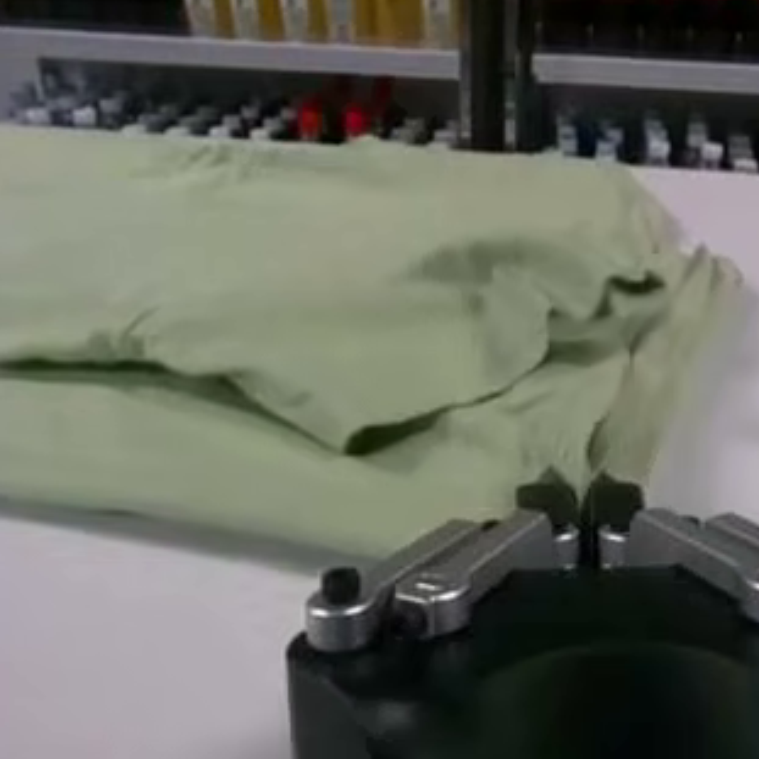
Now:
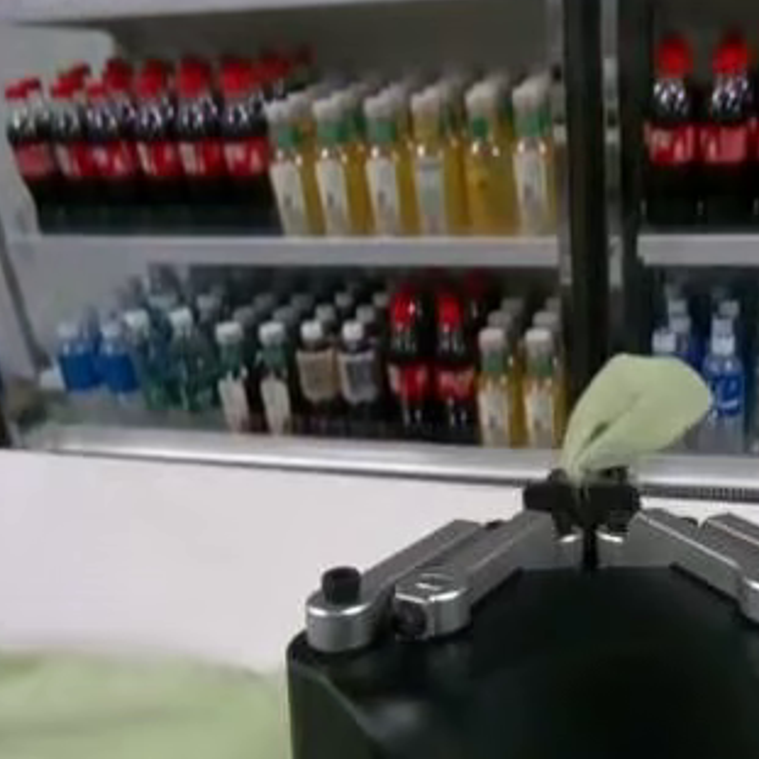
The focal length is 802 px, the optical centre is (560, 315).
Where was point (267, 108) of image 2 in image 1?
out of view
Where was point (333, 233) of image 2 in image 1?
[241, 35]
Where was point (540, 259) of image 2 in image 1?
[442, 72]
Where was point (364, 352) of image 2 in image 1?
hidden
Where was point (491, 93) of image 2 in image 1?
out of view
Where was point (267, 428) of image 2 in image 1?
hidden
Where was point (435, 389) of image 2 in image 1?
hidden
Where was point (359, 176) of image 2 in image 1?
out of view
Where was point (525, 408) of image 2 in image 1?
hidden
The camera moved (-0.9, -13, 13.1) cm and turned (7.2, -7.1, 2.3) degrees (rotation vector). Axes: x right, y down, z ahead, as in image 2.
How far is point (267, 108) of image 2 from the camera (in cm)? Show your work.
Match in image 1: out of view, so can't triangulate
Depth by eye ≈ 114.4 cm
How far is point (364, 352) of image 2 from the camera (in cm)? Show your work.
Match in image 1: hidden, so can't triangulate
Depth by eye ≈ 122.7 cm
